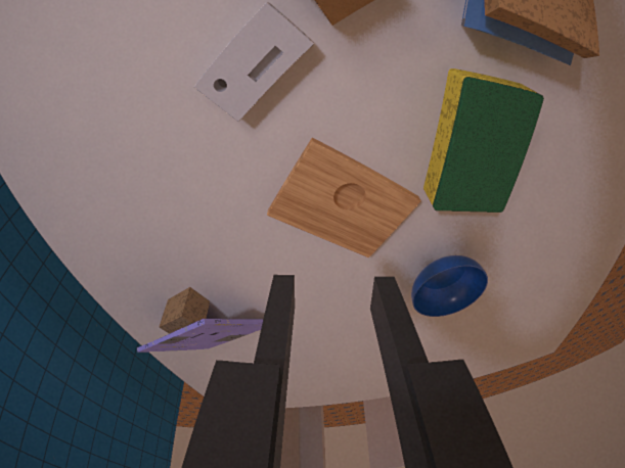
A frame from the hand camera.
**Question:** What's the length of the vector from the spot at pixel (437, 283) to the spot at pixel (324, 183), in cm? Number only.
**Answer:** 19.8

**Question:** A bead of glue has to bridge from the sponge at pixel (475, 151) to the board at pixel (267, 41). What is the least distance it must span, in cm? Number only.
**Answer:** 10.3

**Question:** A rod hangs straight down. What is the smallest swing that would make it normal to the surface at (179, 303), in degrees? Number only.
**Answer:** 89

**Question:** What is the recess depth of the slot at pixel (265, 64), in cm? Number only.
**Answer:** 0.6

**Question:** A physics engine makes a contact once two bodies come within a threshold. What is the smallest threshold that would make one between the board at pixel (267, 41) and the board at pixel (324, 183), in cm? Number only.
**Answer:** 5.2

